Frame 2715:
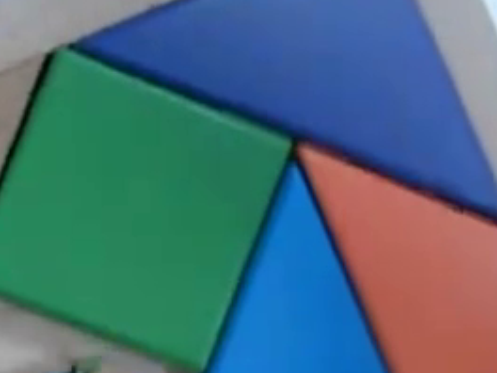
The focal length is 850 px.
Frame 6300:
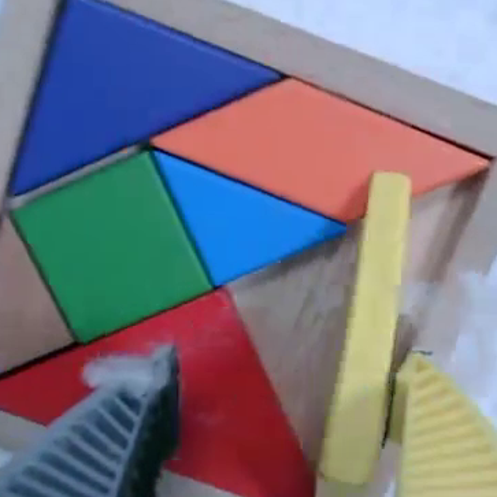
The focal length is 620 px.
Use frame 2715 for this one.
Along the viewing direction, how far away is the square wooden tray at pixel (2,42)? 12.1 centimeters
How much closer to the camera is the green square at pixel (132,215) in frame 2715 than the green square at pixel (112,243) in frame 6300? 3.0 centimeters
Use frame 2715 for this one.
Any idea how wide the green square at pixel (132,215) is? 3.6 centimeters
